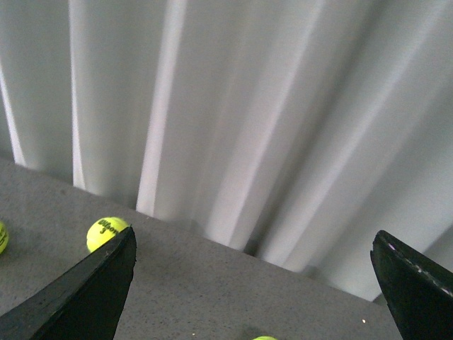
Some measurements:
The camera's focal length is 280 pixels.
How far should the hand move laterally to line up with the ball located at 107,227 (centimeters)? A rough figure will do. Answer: Left 21 cm.
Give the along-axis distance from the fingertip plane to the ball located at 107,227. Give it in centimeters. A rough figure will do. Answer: 29 cm.
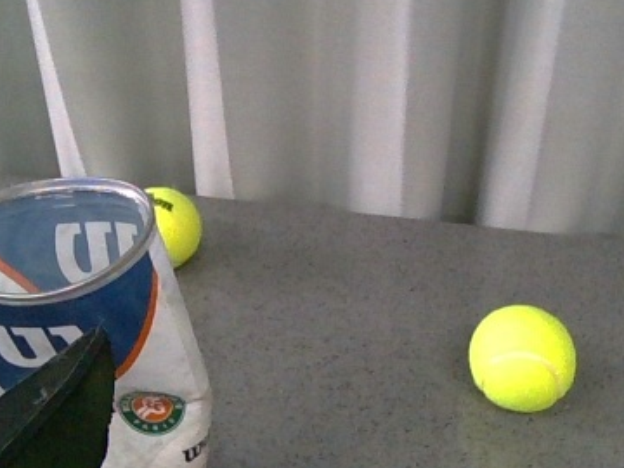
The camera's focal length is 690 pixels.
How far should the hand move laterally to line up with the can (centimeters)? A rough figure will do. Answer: Left 10 cm.
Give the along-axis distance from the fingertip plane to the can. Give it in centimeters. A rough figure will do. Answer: 13 cm.
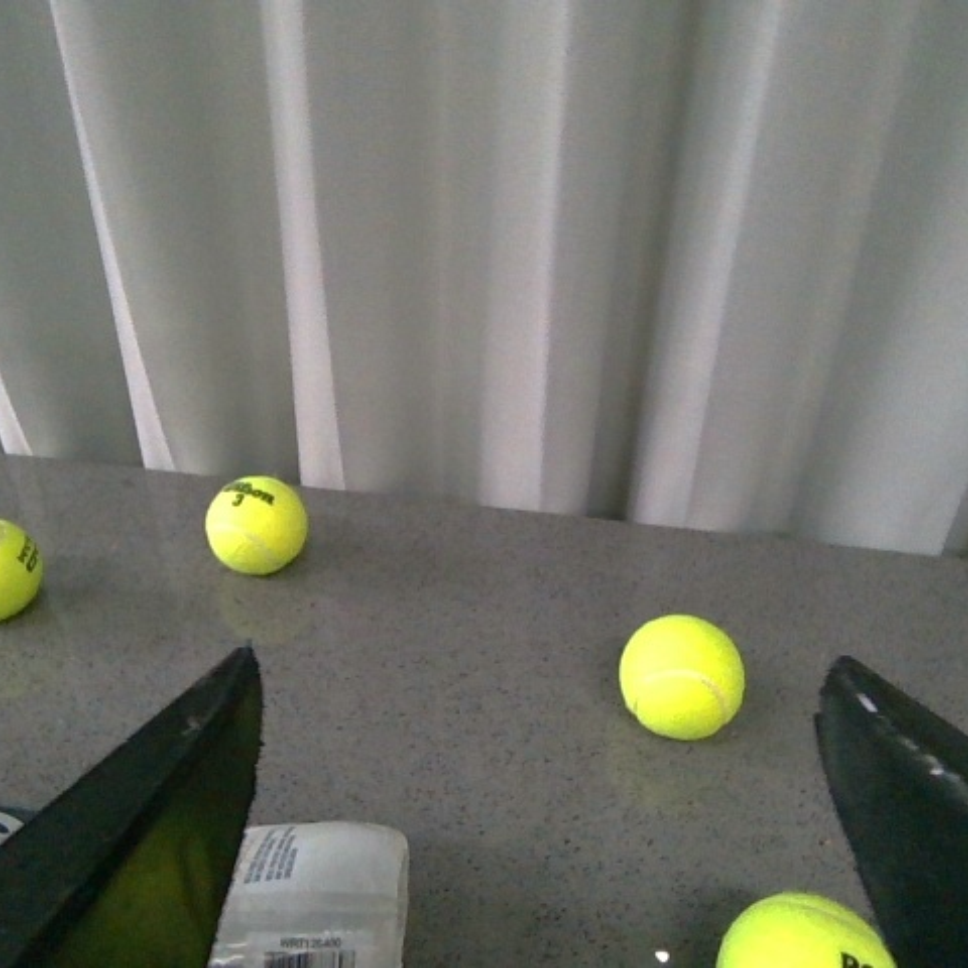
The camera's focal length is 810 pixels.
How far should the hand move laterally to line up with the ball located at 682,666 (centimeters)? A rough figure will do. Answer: Right 11 cm.
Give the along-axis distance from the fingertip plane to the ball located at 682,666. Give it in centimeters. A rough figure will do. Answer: 25 cm.
